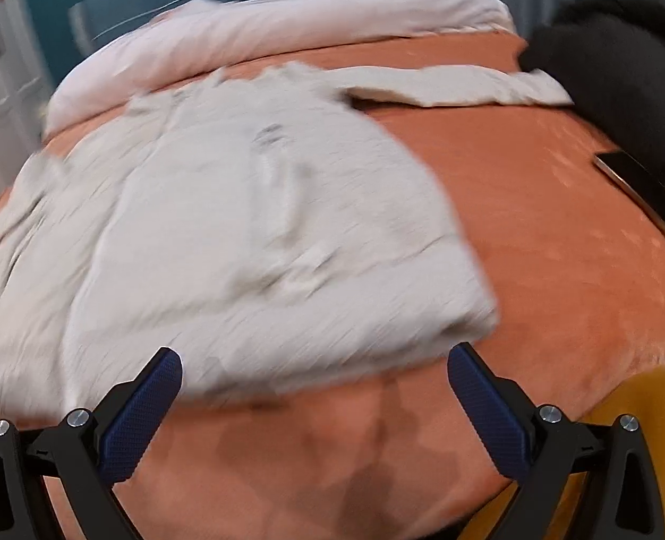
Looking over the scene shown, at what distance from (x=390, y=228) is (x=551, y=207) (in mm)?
159

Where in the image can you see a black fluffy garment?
[642,82]

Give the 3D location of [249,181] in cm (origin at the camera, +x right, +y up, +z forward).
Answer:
(-6.1, 6.5, 23.1)

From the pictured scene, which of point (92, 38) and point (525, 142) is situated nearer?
point (525, 142)

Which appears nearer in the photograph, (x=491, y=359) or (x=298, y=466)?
(x=298, y=466)

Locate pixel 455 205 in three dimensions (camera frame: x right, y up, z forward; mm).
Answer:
(97, 50, 241)

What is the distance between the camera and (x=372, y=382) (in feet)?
0.527

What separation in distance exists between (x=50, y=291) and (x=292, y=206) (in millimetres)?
197

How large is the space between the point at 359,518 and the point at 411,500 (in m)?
0.024

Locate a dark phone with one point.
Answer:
(653,199)

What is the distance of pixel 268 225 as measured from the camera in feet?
0.613

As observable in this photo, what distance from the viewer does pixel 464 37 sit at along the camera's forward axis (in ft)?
2.463

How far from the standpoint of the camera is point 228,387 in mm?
132

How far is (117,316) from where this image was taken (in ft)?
0.515

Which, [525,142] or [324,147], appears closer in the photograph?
[324,147]

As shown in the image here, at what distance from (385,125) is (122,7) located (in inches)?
71.00

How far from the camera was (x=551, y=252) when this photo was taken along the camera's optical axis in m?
0.196

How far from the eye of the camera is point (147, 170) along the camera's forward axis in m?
0.282

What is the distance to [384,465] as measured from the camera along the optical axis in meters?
0.131
